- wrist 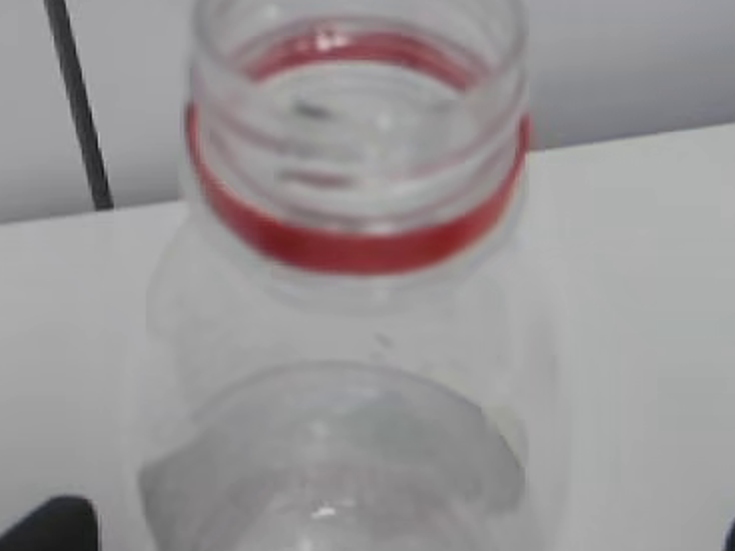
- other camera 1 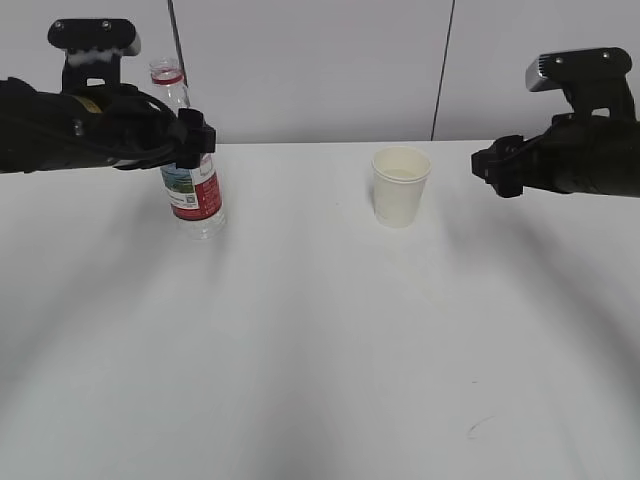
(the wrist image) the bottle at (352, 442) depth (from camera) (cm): 32
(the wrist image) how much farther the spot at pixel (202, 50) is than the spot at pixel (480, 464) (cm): 6
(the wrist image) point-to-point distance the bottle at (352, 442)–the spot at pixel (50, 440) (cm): 9
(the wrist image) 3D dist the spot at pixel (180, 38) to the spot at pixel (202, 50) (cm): 1
